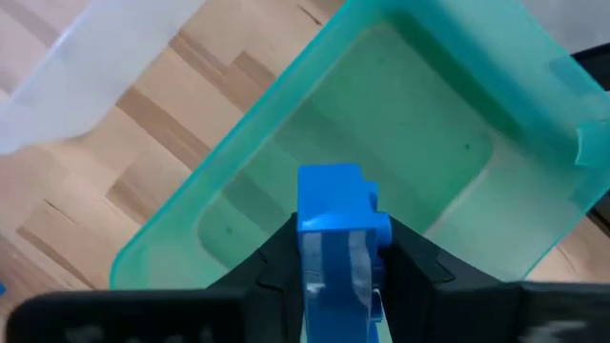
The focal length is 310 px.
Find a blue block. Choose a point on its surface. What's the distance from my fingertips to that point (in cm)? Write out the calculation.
Where the fingertips would meet: pixel (341, 224), depth ≈ 10.9 cm
Blue block: pixel (344, 230), depth ≈ 7.4 cm
Ahead = object depth - fingertip depth = 7.4 - 10.9 = -3.5 cm
Right of the fingertips ≈ -0.3 cm
Down from the fingertips ≈ -0.4 cm
Total distance = √(ahead² + right² + down²) = √((-3.5)² + (-0.3)² + (-0.4)²) = 3.5 cm
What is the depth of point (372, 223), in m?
0.08
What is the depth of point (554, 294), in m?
0.04
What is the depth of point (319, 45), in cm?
17.1
